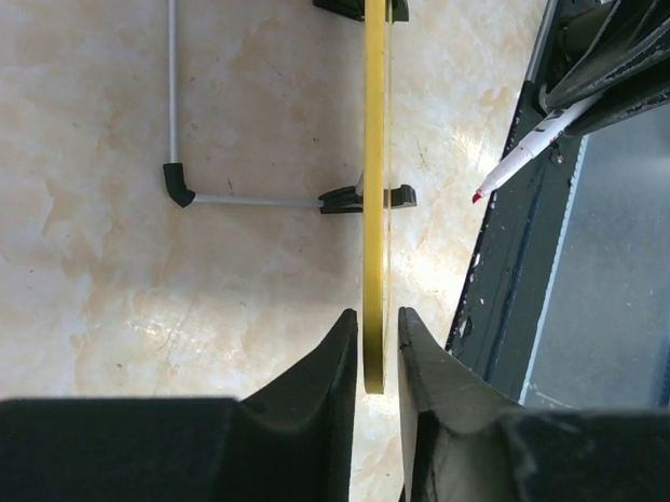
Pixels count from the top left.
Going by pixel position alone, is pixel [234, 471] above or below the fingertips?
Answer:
Below.
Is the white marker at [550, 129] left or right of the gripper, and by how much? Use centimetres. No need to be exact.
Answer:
8 cm right.
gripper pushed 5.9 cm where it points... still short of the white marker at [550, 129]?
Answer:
Yes.
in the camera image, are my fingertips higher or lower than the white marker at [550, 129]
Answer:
Lower.
